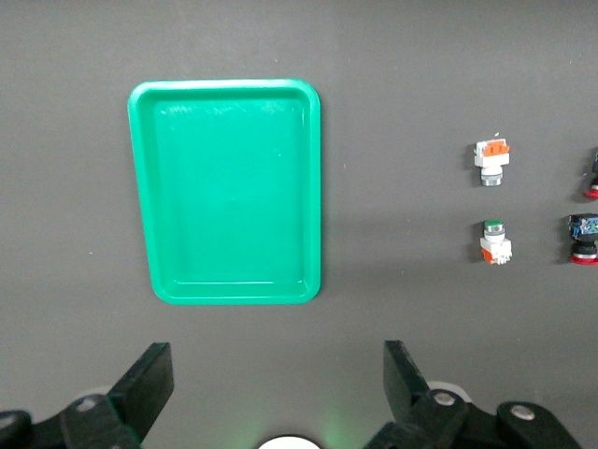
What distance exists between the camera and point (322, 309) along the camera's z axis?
23.84 inches

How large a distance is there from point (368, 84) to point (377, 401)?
541mm

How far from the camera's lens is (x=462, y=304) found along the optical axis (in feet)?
1.98

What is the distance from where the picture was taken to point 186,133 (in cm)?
52.7

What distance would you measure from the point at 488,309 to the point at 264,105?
489 mm

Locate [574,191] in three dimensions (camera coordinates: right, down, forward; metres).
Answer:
(0.418, -0.057, 0.551)

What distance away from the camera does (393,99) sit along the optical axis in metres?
0.52

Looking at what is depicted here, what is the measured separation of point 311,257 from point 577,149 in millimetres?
428

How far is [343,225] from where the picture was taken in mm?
566

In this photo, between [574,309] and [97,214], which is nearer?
[97,214]

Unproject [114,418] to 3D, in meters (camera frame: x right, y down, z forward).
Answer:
(-0.052, 0.053, 0.100)

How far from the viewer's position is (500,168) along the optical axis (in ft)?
1.71

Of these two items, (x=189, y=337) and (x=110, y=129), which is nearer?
(x=110, y=129)

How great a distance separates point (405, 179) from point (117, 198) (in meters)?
0.44

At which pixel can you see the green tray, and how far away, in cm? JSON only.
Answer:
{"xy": [234, 188], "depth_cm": 54.9}

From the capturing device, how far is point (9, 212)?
0.56 metres

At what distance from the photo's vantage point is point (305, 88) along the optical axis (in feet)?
1.59

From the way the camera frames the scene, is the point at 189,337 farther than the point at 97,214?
Yes
